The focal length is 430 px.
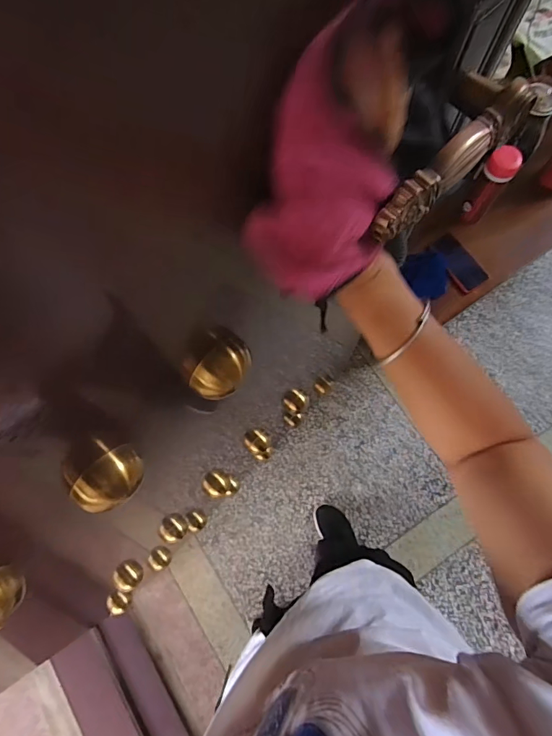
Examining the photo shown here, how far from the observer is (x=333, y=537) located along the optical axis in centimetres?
135.6

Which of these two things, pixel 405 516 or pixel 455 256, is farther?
pixel 405 516

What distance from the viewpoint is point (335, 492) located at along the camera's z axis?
143.3cm

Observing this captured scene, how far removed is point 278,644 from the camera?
436 mm

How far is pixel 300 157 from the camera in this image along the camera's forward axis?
0.209 meters

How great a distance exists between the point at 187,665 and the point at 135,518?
0.465 m

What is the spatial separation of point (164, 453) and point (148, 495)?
151 mm

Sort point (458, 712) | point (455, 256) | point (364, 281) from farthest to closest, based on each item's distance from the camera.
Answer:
1. point (455, 256)
2. point (364, 281)
3. point (458, 712)

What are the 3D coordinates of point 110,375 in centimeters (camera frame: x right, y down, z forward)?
(-53.1, 2.3, 138.9)

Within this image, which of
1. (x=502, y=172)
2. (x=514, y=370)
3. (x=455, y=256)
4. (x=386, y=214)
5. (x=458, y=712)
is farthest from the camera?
(x=514, y=370)

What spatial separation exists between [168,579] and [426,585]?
808mm

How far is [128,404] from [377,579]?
1.107 m

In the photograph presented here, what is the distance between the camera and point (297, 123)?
0.198 meters

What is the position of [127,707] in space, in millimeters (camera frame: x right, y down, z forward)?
(-432, 987, 1256)

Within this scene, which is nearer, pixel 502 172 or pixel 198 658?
pixel 502 172

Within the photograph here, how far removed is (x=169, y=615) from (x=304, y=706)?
1268mm

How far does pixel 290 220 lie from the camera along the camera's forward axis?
0.773 ft

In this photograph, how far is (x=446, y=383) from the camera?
34.7cm

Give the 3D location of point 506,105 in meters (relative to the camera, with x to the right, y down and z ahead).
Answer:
(0.157, -0.179, 0.295)

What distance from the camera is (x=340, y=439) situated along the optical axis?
1.486m

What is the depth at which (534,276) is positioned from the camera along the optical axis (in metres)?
1.650

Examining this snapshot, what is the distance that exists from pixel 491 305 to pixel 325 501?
0.951m

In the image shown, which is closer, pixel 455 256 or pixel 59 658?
pixel 455 256
